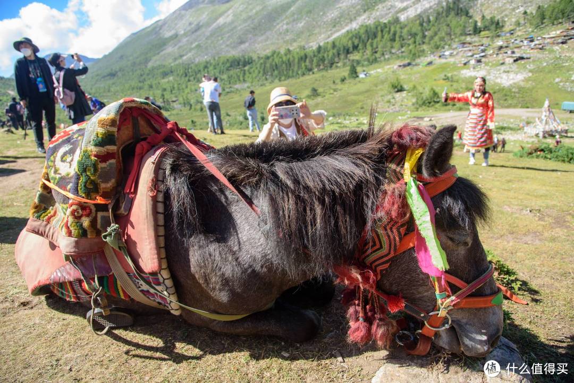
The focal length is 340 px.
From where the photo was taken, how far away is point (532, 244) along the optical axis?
4.17 meters

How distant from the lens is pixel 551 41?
41594 mm

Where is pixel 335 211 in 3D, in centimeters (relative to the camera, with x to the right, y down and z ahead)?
(30, 12, 206)

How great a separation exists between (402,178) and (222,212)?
3.92 feet

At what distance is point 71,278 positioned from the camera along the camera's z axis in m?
2.64

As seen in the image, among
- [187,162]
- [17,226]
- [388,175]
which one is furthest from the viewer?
[17,226]

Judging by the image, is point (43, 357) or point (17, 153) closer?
point (43, 357)

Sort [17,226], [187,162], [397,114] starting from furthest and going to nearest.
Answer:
1. [397,114]
2. [17,226]
3. [187,162]

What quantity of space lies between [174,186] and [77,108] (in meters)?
7.10

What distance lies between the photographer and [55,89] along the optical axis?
24.8 feet

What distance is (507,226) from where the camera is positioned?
4.74 meters

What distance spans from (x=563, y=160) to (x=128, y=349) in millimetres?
11110

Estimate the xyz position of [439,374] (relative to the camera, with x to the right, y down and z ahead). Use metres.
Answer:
(0.99, 1.18, 2.16)

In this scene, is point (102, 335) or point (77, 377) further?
point (102, 335)

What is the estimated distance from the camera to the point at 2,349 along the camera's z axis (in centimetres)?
260

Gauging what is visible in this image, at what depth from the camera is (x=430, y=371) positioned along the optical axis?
220 centimetres

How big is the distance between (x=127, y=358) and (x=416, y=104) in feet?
104

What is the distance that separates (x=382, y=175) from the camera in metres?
2.08

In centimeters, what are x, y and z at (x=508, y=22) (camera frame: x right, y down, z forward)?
(4586, -3493, 6931)

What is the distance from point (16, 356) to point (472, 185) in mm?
3470

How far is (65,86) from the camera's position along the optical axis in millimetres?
7469

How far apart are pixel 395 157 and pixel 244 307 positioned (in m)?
1.46
